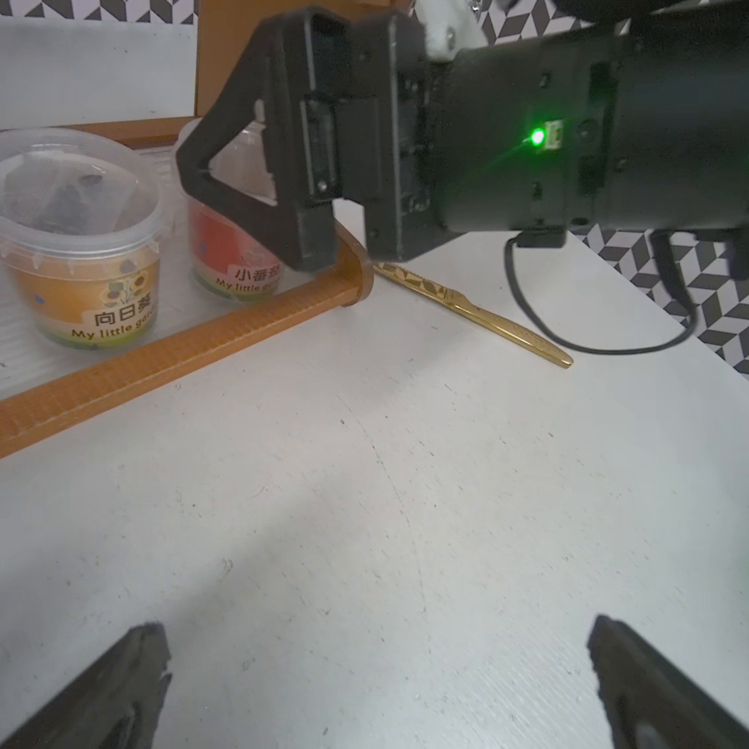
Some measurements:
Query: Where is the seed container near (x=235, y=256) relative to my fingertips, in my own frame?
Result: The hand-frame displacement from the fingertips to the seed container near (x=235, y=256) is 7 cm to the left, 4 cm up and 19 cm forward.
Query: The gold utensil near (x=474, y=312) on the left side of the tool? (Y/N)
Result: N
Query: Compute the distance along the gripper's forward axis from the finger tips to the gold utensil near (x=474, y=312).
Result: Moving straight along its axis, the tool tip reaches the level of the gold utensil near (x=474, y=312) after 28 cm.
